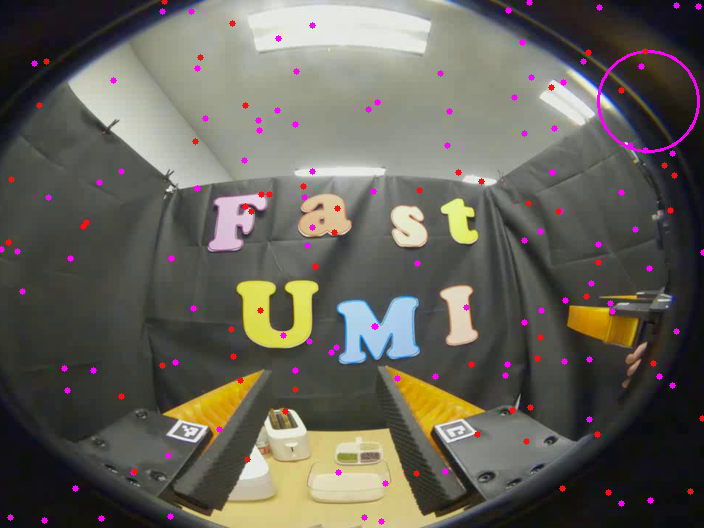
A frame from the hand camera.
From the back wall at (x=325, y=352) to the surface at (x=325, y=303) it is 24cm.
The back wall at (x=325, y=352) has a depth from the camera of 91cm.
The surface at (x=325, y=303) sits 97cm from the camera.
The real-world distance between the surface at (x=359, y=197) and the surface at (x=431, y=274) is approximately 53cm.
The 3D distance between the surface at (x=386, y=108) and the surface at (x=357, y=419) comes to 310cm.
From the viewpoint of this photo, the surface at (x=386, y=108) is 211cm away.
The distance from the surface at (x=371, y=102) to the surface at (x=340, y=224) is 212cm.
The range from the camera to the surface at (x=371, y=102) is 205cm.
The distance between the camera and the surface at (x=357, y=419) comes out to 83cm.
